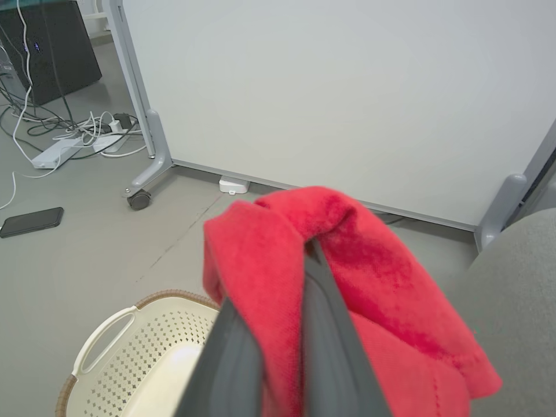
Distance of the cream perforated basket at (115,358) relative to the black phone at (30,222) in meters?
0.655 m
Between the point at (1,144) and the point at (160,149), what's the distance in meters?
0.887 m
how about the point at (511,344), is it farther than 0.1 m from the camera
Yes or no?
yes
Identify whichever of the black phone at (30,222) and the cream perforated basket at (115,358) lies farther from the camera.
the black phone
How far back from the lens is the point at (518,63) in meters?
0.463 m
